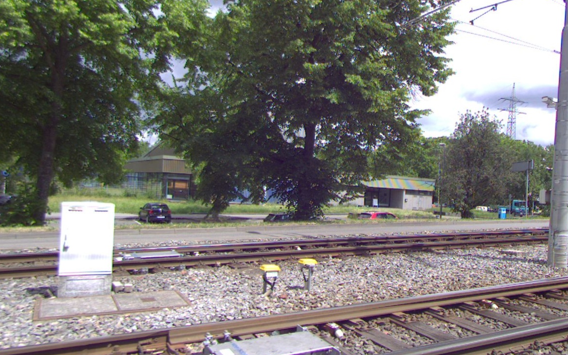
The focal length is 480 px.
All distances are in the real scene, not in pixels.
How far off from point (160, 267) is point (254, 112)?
47.1 ft

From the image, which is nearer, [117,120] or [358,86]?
[358,86]

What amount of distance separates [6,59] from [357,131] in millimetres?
15244

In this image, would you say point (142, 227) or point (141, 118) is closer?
point (142, 227)

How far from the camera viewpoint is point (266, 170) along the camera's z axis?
2070cm

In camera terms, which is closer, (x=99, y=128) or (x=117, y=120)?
(x=99, y=128)

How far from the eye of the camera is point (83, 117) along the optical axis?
1645 cm

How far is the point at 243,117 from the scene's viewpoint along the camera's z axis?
20.1 meters

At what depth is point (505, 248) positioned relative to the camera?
1046 cm

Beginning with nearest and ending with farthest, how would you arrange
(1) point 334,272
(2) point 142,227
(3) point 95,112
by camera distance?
(1) point 334,272
(2) point 142,227
(3) point 95,112

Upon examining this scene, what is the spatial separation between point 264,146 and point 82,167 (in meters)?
7.32

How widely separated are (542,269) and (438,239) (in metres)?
3.06

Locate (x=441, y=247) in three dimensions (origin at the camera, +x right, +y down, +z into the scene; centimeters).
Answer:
(371, 159, 1092)

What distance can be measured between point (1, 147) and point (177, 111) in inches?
287

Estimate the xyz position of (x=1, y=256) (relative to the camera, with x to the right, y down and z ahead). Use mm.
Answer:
(-4812, 1314, 8735)

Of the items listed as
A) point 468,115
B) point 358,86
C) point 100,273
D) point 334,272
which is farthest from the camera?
point 468,115

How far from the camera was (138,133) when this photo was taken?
21.3 m

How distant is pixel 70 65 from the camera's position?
17.5 m

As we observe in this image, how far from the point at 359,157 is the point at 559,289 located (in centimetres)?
1699

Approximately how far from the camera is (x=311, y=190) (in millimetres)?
19917

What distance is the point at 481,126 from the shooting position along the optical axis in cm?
3141

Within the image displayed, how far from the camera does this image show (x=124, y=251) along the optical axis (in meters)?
8.99

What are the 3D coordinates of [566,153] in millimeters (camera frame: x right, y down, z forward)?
(5682, -468, 9130)
